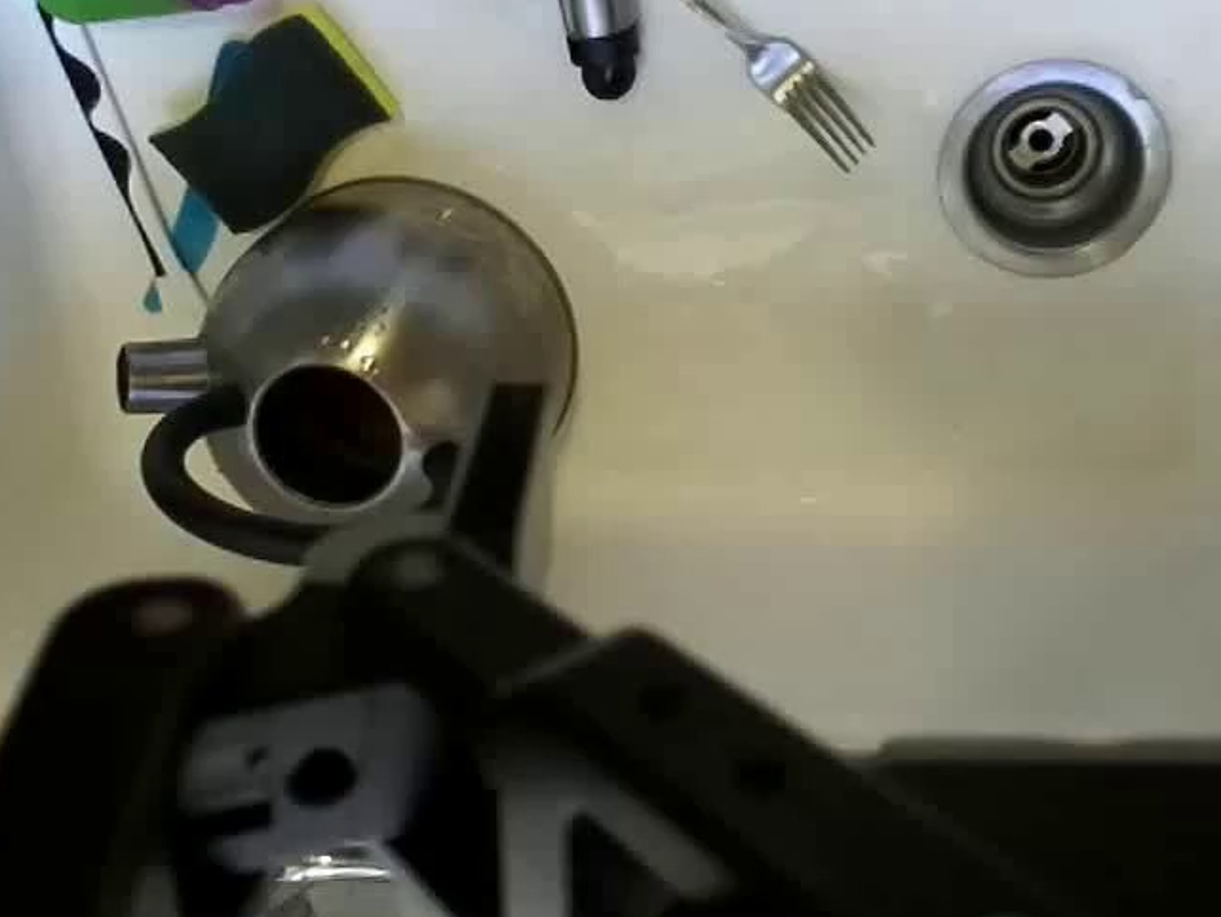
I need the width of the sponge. 7.6 centimetres.
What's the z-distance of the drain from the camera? 69.5 centimetres.
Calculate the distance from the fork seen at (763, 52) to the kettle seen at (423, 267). 19.9 centimetres.
